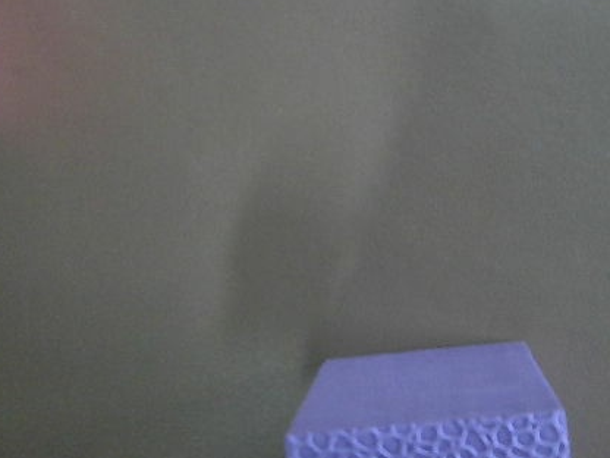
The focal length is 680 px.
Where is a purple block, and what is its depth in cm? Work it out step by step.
Pixel: (455, 423)
Edges: (294, 422), (565, 422)
Size in the image = 565 - 294 = 271 px
True size ~ 5.9 cm
Depth = focal length * true size / size in the image = 680 * 5.9 / 271 = 14.8 cm
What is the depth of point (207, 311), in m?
0.208
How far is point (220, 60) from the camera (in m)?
0.211
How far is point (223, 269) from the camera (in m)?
0.208
